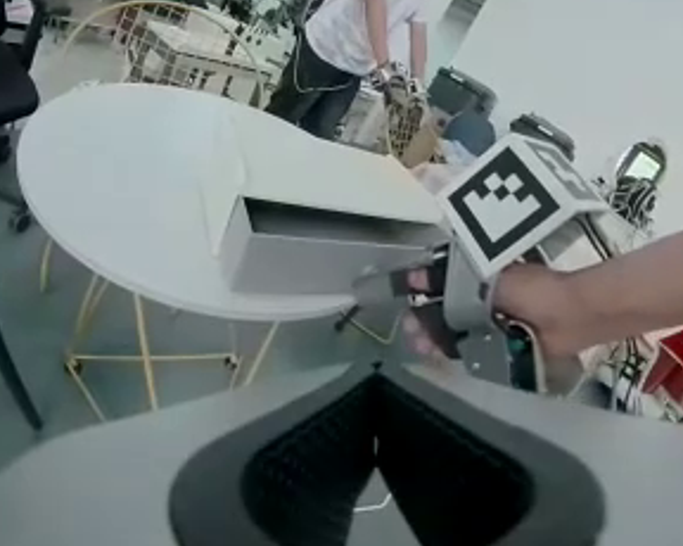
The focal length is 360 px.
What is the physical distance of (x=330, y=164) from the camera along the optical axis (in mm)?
378

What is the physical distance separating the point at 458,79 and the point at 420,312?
2.995m

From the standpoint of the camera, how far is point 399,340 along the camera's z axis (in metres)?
1.311

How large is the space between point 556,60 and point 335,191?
11.913 feet

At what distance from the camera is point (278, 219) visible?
1.146ft

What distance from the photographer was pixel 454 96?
8.717 ft

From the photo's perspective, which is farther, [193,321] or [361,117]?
[361,117]

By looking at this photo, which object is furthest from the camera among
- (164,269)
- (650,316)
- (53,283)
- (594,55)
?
(594,55)

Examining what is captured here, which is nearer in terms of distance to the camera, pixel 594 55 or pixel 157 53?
pixel 157 53

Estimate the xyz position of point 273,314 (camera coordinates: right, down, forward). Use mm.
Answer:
(-53, 33, 284)

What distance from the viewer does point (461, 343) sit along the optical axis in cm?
24.6

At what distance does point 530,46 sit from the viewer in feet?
8.951

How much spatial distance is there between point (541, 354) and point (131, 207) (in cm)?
35.3

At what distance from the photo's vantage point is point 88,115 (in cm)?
36.4

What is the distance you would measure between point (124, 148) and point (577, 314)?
455 millimetres

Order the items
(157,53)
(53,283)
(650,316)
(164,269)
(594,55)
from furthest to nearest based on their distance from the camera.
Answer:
(594,55) → (157,53) → (53,283) → (164,269) → (650,316)

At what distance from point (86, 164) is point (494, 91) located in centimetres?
364.9

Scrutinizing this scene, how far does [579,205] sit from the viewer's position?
17.2 centimetres

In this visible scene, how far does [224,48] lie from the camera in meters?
1.728

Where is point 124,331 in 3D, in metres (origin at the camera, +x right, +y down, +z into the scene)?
(-0.574, 0.171, 0.907)

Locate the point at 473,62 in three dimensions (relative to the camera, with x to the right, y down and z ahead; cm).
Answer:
(133.0, -209.7, 305.1)

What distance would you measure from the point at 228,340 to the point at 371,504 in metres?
0.576

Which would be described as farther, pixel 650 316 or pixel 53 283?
pixel 53 283
